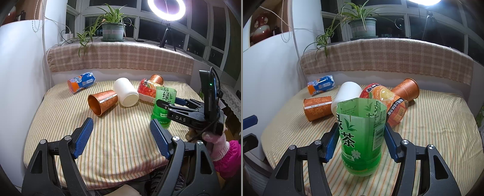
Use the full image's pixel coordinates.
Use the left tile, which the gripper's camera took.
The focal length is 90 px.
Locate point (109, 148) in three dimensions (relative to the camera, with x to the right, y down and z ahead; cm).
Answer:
(-2.9, 13.2, 20.6)

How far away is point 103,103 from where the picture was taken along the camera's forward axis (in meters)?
0.264

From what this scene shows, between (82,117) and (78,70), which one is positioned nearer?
(82,117)

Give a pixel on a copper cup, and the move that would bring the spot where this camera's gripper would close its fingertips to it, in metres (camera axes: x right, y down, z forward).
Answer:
[102,102], offset (-0.052, -0.015, 0.132)

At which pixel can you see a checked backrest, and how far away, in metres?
[120, 58], 0.440 metres

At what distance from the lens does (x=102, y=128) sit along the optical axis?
0.839ft

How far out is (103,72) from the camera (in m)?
0.472

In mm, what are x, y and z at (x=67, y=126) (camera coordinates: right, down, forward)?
(-164, 94, 242)

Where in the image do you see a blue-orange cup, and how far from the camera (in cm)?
[81,83], 36.7 cm

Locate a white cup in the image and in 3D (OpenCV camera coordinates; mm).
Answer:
[126,92], at (16, -11, 297)

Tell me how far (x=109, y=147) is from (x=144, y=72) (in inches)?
16.75

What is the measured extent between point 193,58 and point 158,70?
0.311 metres

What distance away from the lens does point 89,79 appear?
0.393 meters

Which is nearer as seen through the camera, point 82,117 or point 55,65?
point 82,117

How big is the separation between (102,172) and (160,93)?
0.234 meters

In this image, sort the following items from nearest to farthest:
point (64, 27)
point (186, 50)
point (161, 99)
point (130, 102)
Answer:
point (161, 99) < point (130, 102) < point (64, 27) < point (186, 50)

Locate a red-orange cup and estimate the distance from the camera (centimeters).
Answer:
(157,79), 40.4 centimeters

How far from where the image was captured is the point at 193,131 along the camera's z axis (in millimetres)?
141

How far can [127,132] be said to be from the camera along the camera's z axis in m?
0.249

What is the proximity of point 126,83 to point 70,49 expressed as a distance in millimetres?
322

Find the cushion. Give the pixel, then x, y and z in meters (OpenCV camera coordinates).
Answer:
(120,143), at (-0.001, 0.125, 0.220)

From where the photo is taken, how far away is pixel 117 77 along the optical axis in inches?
19.81

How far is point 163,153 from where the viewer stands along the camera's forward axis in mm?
67
